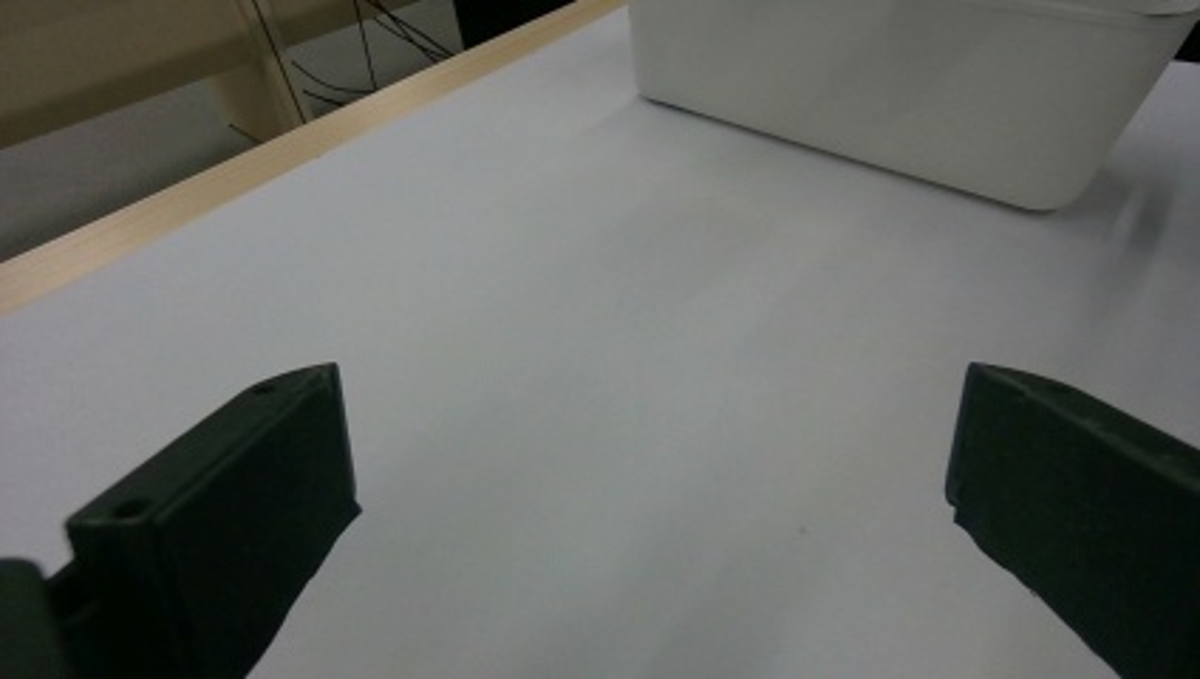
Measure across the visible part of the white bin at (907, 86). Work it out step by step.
Physical size ≈ 23.9 cm
Edge pixels: (669, 106), (1139, 106)
Size in the image = 1139 - 669 = 470 px
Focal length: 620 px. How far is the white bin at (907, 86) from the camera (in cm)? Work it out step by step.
Depth = focal length × physical size / size in the image = 620 × 23.9 / 470 = 31.5 cm
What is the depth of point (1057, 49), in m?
0.26
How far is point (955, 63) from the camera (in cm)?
28.3
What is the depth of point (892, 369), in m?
0.25
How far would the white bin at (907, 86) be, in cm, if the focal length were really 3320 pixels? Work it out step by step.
Depth = focal length × physical size / size in the image = 3320 × 23.9 / 470 = 168.8 cm
